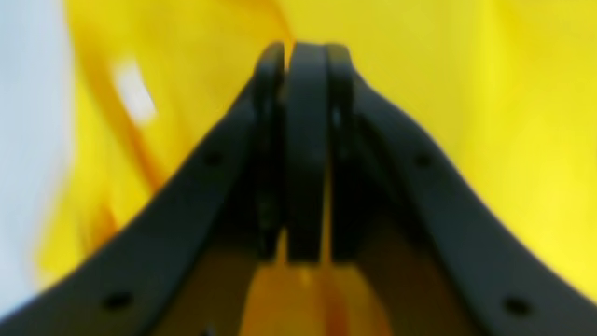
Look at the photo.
Looking at the spot at (387, 175) and the spot at (552, 10), the one further back is the spot at (552, 10).
The camera is separated from the spot at (99, 80) by 0.233 m.
The z-distance from the camera to the spot at (122, 194) is 0.241 m.
Along the camera's viewing axis, the spot at (513, 88) is 0.199 m out.
The scene depth at the spot at (466, 22) is 0.198 m.
From the lens, the spot at (387, 70) is about 0.199 m away.
